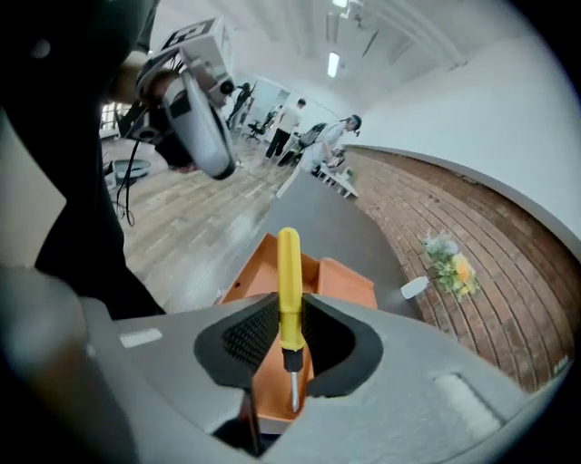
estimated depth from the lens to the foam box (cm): Foam box not found.
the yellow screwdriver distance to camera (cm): 11.0
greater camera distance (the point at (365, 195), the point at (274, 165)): point at (274, 165)
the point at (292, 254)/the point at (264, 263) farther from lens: point at (264, 263)
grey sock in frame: NO.
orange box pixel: (341, 279)
